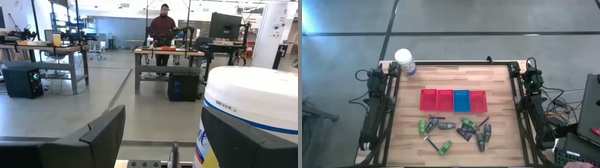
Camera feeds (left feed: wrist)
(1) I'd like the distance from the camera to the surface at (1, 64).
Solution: 105.8 in.
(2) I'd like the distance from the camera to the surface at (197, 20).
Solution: 176.0 in.
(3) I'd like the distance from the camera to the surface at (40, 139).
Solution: 63.7 in.
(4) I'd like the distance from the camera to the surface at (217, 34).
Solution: 103.9 in.
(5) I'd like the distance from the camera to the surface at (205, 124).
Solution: 4.0 in.
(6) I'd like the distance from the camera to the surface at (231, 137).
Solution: 2.9 in.
